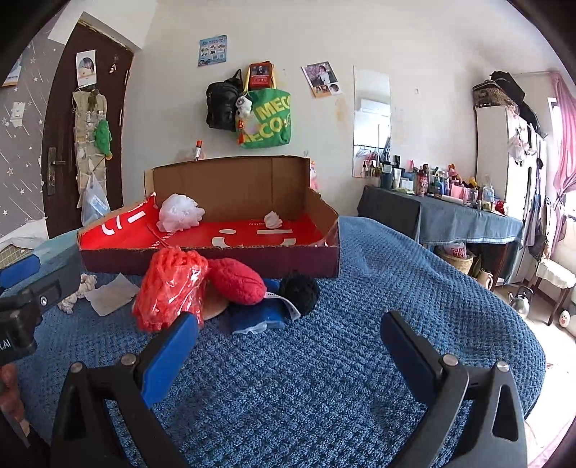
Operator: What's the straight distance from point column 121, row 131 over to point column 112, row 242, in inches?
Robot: about 63.3 inches
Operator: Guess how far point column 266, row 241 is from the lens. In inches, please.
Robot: about 14.1 inches
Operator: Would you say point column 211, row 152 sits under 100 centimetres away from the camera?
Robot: no
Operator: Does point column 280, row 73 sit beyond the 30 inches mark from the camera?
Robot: yes
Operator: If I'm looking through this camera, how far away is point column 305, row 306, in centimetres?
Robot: about 17.3 centimetres
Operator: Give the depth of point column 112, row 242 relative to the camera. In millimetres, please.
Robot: about 279 millimetres
